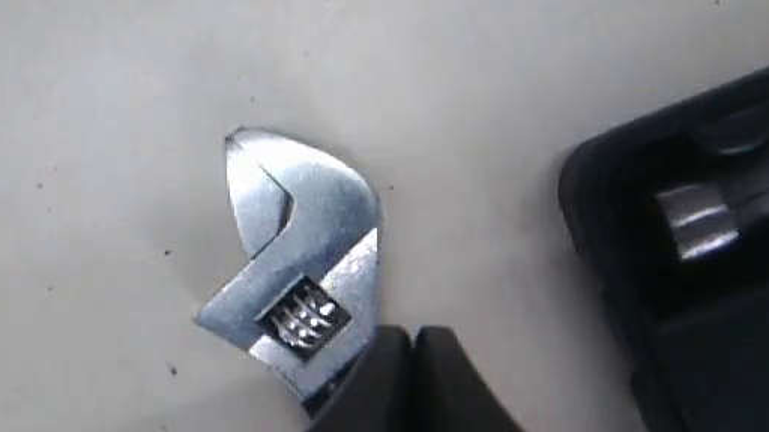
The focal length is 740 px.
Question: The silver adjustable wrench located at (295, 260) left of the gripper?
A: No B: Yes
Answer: B

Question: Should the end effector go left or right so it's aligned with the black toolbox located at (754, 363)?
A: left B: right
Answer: B

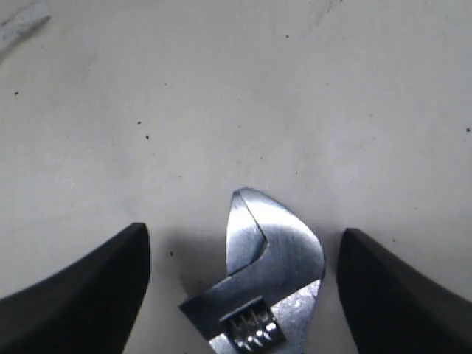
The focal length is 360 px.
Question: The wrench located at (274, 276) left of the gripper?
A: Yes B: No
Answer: B

